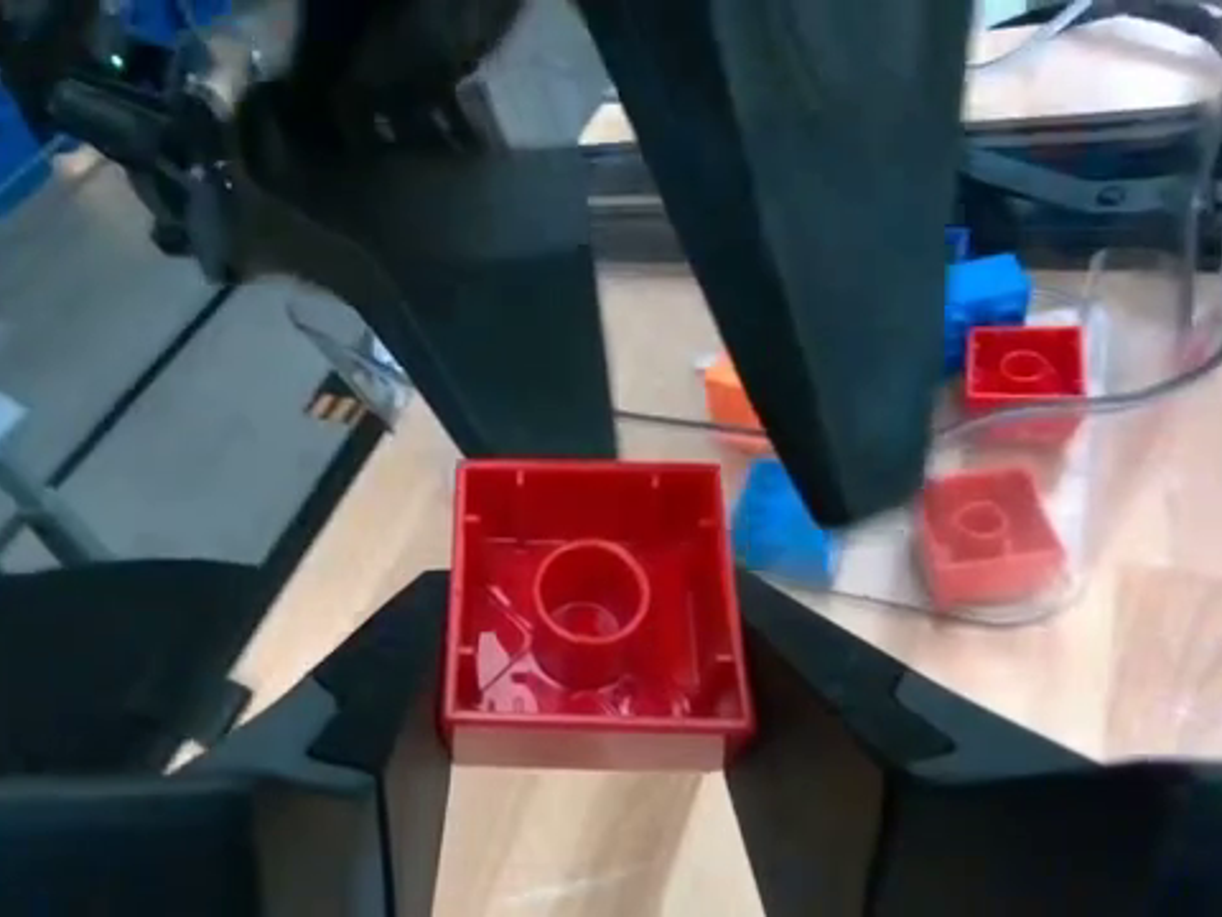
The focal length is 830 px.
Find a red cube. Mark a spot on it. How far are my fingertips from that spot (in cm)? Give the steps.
Where the fingertips would meet: at (579, 605), depth: about 10.9 cm
Red cube: at (594, 612), depth: about 9.7 cm
Forward = object depth - fingertip depth = 9.7 - 10.9 = -1.2 cm
Right of the fingertips: about 0.1 cm
Down from the fingertips: about -0.1 cm
Straight-line distance = sqrt(forward^2 + right^2 + down^2) = sqrt((-1.2)^2 + 0.1^2 + (-0.1)^2) = 1.2 cm
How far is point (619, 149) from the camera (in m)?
0.426
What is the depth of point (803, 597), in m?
0.265
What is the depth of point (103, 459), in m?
1.930
